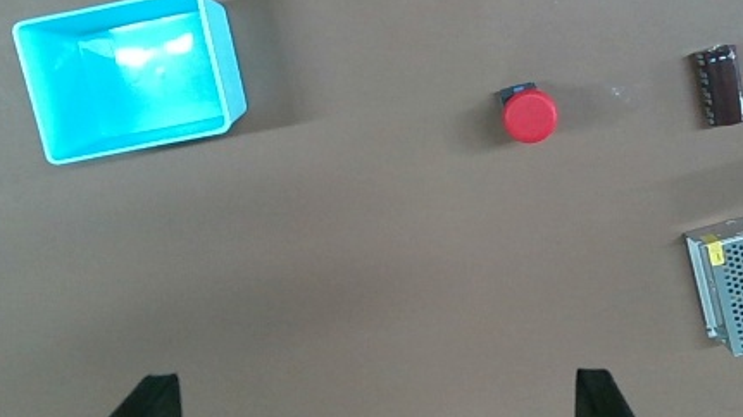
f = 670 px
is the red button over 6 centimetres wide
no
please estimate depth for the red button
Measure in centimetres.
The distance between the lens and the red button is 48.1 centimetres.
